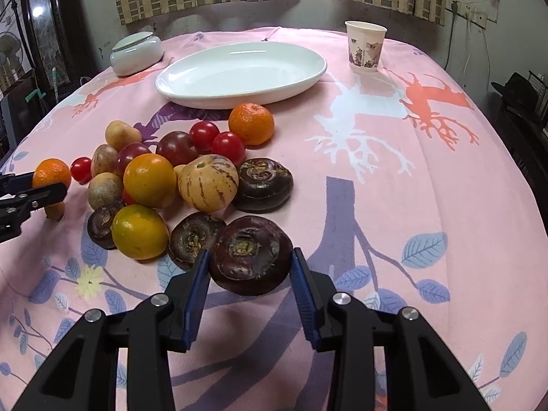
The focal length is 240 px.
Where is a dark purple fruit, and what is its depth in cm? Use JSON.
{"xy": [251, 254], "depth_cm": 10.7}
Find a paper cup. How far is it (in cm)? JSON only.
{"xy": [365, 45], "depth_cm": 28.8}
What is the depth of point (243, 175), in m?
0.171
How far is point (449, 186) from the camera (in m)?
0.159
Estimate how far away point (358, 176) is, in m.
0.185
